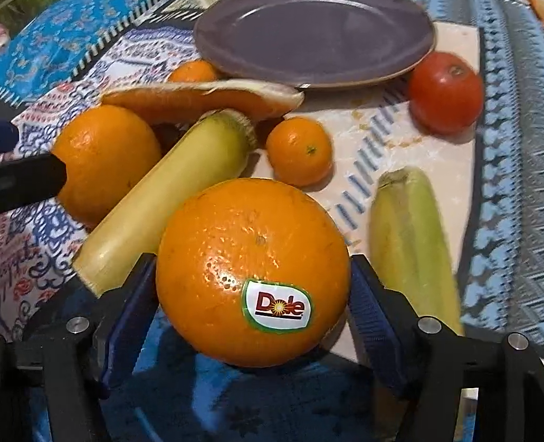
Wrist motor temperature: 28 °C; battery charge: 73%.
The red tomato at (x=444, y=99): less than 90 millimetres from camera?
no
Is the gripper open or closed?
Closed around an object.
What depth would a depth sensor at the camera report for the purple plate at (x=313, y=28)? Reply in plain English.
Approximately 231 millimetres.
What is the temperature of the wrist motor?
The wrist motor temperature is 28 °C.
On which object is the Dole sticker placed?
The Dole sticker is on the large, round orange fruit in the foreground.
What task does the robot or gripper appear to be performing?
It appears to be picking up a piece of fruit from among other produce.
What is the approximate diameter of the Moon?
The diameter of the Moon is approximately 3,474 kilometres.
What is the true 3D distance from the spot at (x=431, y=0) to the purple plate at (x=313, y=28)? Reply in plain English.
Around 163 millimetres.
